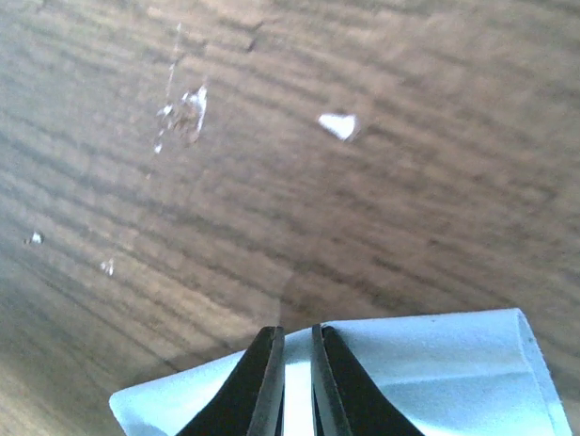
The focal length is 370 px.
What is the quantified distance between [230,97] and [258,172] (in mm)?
20

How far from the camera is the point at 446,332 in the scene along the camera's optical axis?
0.08m

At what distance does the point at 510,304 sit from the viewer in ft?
0.26

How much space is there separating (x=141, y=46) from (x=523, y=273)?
0.11 m

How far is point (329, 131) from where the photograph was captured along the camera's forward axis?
83mm

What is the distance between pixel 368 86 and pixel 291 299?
0.06 meters

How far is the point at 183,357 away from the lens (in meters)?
0.12

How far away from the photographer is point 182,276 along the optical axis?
0.361ft

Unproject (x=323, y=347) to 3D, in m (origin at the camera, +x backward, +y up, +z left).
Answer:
(-0.080, -0.028, -0.007)

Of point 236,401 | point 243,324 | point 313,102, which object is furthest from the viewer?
point 243,324

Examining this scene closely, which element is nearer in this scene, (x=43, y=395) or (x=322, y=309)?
(x=322, y=309)

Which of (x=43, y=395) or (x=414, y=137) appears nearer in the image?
(x=414, y=137)

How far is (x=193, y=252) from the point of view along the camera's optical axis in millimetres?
106

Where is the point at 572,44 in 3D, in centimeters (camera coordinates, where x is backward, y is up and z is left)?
(-6.3, 3.0, -5.0)

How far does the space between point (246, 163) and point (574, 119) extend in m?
0.07

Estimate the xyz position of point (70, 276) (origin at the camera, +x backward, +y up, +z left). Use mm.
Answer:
(-129, -21, 78)

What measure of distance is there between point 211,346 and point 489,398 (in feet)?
0.25

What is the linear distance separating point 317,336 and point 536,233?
53mm

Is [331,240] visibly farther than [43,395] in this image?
No

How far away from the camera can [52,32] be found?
0.344ft

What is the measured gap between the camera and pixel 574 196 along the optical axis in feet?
0.23

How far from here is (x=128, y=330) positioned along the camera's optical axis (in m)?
0.12

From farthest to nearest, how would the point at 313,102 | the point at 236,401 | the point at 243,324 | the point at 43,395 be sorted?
the point at 43,395
the point at 243,324
the point at 313,102
the point at 236,401
